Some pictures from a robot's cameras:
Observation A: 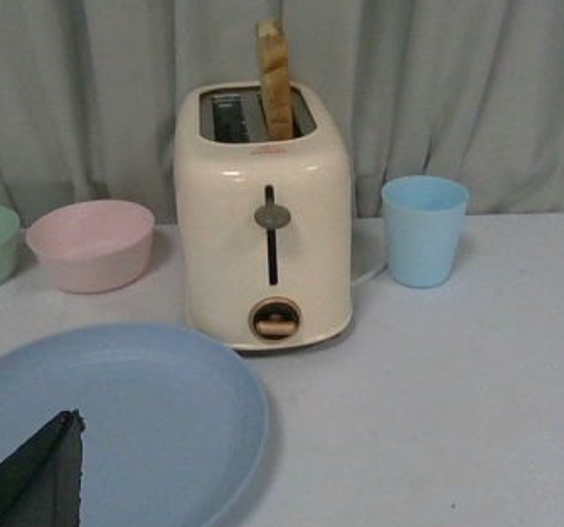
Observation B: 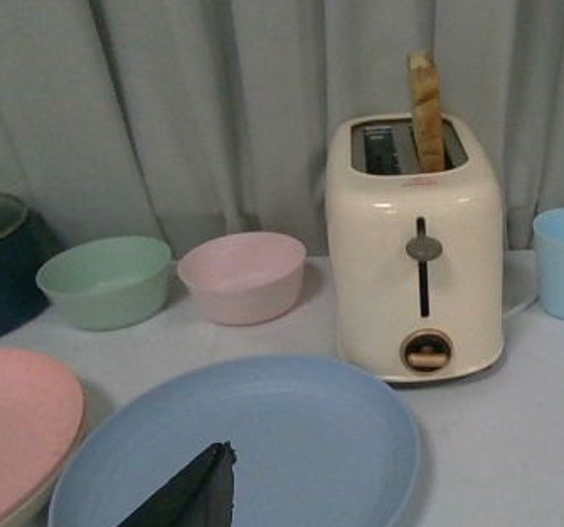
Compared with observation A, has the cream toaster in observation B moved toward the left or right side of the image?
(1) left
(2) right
(2) right

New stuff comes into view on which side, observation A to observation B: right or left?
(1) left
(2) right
(1) left

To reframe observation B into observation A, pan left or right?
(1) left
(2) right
(2) right

